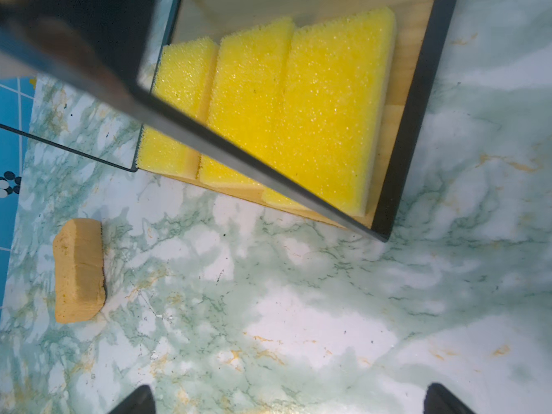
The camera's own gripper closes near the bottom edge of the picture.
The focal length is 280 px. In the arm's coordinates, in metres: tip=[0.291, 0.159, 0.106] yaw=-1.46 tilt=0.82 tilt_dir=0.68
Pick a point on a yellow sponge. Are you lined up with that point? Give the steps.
Yellow sponge: at (342, 50)
Where the gripper would land if lowered straight down: (361, 352)
Offset right in the picture ≈ 0.009 m, after correcting for the viewing angle (in raw pixels, the point is left of the landing spot)
Offset up in the picture ≈ 0.173 m
Picture right, in the arm's axes = (cos(yaw), sin(yaw)) = (cos(-1.46), sin(-1.46)) = (0.111, -0.994)
Picture up, in the arm's axes = (-sin(yaw), cos(yaw)) = (0.994, 0.111)
Move = offset right × picture right + offset up × picture up = 0.009 × (0.111, -0.994) + 0.173 × (0.994, 0.111) = (0.173, 0.010) m
Target = tip + move = (0.291, 0.159) + (0.173, 0.010) = (0.464, 0.169) m
Length of the move = √(0.173² + 0.010²) = 0.173 m
Lined up (within 0.02 m)? 0.173 ≥ 0.02, so no
